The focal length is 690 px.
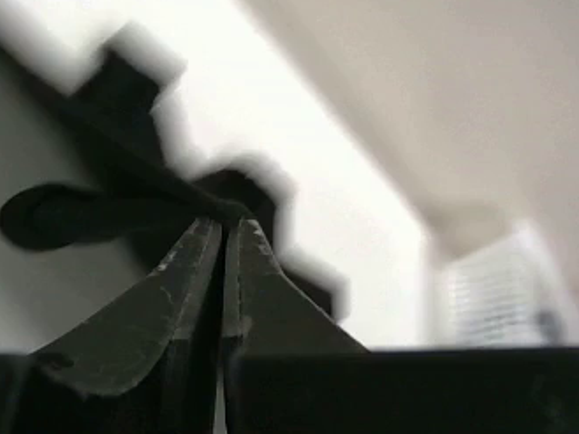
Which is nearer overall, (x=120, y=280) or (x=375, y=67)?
(x=120, y=280)

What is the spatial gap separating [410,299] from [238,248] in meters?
0.643

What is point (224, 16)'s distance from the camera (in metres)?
0.537

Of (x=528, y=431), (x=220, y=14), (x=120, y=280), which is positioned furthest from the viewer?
(x=220, y=14)

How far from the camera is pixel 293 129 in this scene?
1.958 feet

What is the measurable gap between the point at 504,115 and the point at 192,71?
36.2 cm

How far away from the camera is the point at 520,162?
77.0cm

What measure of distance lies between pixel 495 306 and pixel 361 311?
23.2 cm

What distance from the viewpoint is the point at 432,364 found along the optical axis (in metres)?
0.034

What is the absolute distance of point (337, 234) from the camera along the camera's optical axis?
0.627 meters

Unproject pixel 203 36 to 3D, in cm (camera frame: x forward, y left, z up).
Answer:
(50.6, 6.5, 13.7)

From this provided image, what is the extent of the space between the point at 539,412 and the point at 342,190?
62.5 cm

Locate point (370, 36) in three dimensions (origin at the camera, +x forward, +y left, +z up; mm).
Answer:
(633, -75, 169)

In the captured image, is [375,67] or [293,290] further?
[375,67]

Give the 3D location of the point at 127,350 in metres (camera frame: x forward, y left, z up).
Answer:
(0.078, 0.018, -0.015)

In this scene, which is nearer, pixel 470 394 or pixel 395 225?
pixel 470 394

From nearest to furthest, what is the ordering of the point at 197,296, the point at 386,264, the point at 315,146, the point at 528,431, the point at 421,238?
the point at 528,431
the point at 197,296
the point at 315,146
the point at 386,264
the point at 421,238

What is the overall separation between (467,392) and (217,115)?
0.480 metres

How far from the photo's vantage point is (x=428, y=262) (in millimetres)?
816

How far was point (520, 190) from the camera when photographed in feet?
2.682

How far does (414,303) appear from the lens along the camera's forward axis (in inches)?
29.58

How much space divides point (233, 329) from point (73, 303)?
0.290 metres

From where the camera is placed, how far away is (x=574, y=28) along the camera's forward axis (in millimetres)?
598
